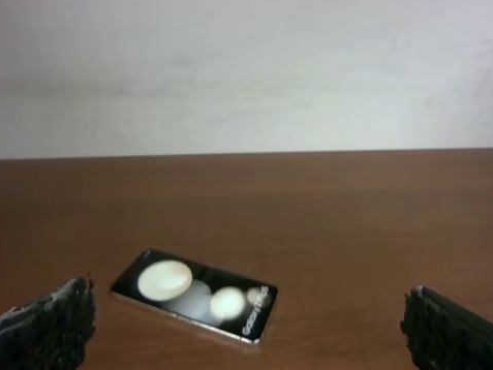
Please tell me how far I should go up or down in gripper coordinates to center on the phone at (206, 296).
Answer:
Down: 17.8 cm
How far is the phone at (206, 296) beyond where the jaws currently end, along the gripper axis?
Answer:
18.4 cm
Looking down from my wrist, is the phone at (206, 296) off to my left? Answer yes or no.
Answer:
Yes
